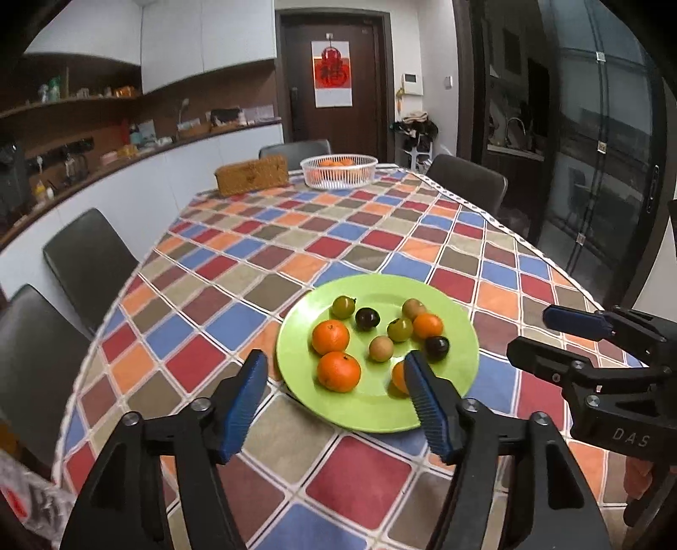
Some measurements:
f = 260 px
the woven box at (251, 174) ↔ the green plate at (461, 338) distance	81.4 centimetres
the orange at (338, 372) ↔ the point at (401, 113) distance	239.7 centimetres
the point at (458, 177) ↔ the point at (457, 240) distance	38.2 centimetres
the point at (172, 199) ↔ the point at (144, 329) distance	167.7 centimetres
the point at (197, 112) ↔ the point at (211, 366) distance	216.1 centimetres
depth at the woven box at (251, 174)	79.8 centimetres
